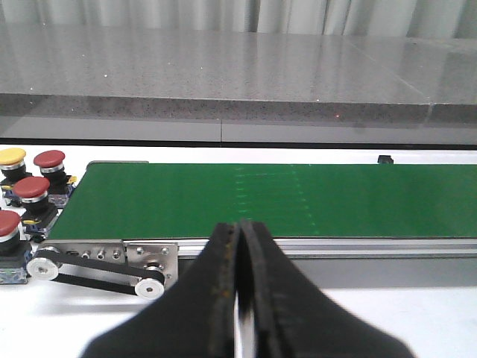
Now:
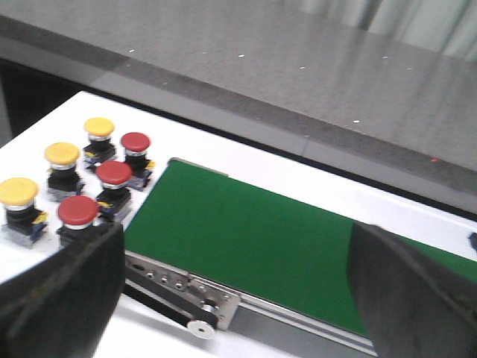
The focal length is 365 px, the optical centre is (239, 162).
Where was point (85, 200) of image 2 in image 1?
[4, 212]
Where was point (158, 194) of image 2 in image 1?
[81, 192]
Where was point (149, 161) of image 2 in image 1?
[70, 176]
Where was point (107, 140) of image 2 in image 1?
[22, 167]
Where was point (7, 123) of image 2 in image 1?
out of view
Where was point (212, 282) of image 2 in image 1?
[148, 240]
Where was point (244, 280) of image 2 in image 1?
[177, 232]
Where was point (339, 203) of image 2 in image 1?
hidden
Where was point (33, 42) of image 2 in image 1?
out of view
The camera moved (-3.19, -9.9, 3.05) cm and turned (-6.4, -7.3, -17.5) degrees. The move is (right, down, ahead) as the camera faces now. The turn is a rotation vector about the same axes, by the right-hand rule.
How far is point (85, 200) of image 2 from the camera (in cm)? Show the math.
Same point in image 1: (4, 212)
Lens distortion: small
Corrected for the turn = (4, 212) rotated by (6.4, 7.3, 17.5) degrees = (66, 108)
Shift in y = 108 - 200 = -92 px
Pixels from centre = 108 - 162 = -54 px
Depth = (focal length * move down - pixels from centre * move ahead) / shift = (365 * (-9.9) - (-54) * 3.05) / (-92) = (-3613.5 - (-164.7)) / (-92) = -3448.8 / (-92) = 37.5 cm
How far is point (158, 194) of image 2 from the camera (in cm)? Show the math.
Same point in image 1: (81, 192)
Lens distortion: small
Corrected for the turn = (81, 192) rotated by (6.4, 7.3, 17.5) degrees = (137, 111)
Shift in y = 111 - 194 = -83 px
Pixels from centre = 111 - 162 = -51 px
Depth = (focal length * move down - pixels from centre * move ahead) / shift = (365 * (-9.9) - (-51) * 3.05) / (-83) = (-3613.5 - (-155.55)) / (-83) = -3457.95 / (-83) = 41.7 cm
